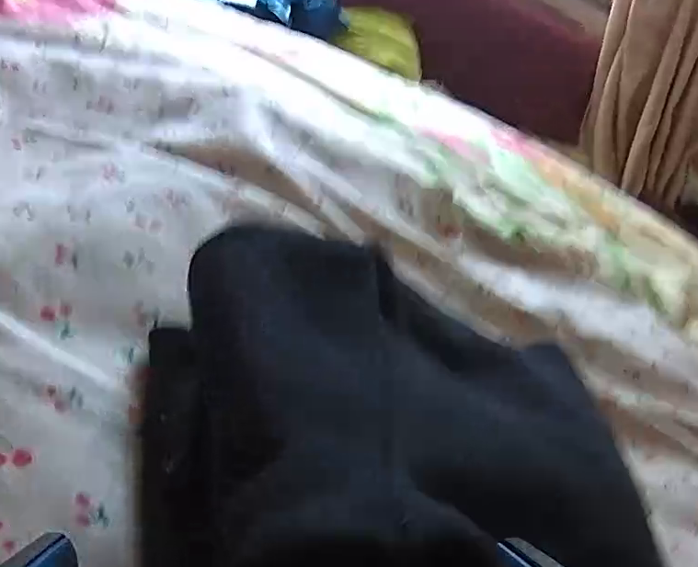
Input: Need to know how much deeper the spot at pixel 369,5 is than the spot at pixel 437,233. Give it in m. Reply in plain English.
Output: 1.41 m more distance.
Input: Need to know how much deeper the spot at pixel 463,9 is than the spot at pixel 285,85. Give it in m. Reply in plain English.
Output: 1.22 m more distance.
Input: Out of the spot at pixel 671,309 and the spot at pixel 625,33, which one is the farther away? Reply in plain English.
Output: The spot at pixel 625,33 is the farther one.
Input: Less than 4 m from the camera: is that where the spot at pixel 394,1 is?
Output: yes
Input: How long would a straight line from the spot at pixel 394,1 to the spot at pixel 625,33 be (m)? Reply in plain English.
Output: Roughly 0.69 m.
Input: Tell me the distance between the spot at pixel 463,9 and the spot at pixel 671,309. Give it in m. Reply in plain English.
Output: Around 1.54 m, point to point.
